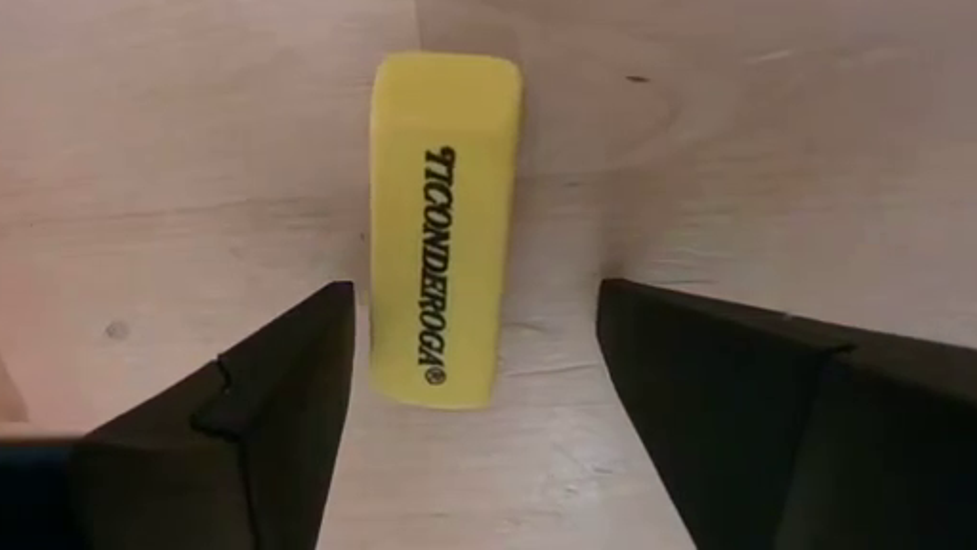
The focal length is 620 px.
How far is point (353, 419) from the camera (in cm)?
11.8
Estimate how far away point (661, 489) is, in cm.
11.7
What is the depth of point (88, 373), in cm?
12.1
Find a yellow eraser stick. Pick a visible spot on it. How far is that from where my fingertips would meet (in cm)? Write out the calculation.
Where the fingertips would meet: at (486, 309), depth ≈ 10.9 cm
Yellow eraser stick: at (447, 253), depth ≈ 9.3 cm
Ahead = object depth − fingertip depth = 9.3 − 10.9 = -1.6 cm
Right of the fingertips ≈ -0.7 cm
Down from the fingertips ≈ -1.1 cm
Distance = √(ahead² + right² + down²) = √((-1.6)² + (-0.7)² + (-1.1)²) = 2.1 cm
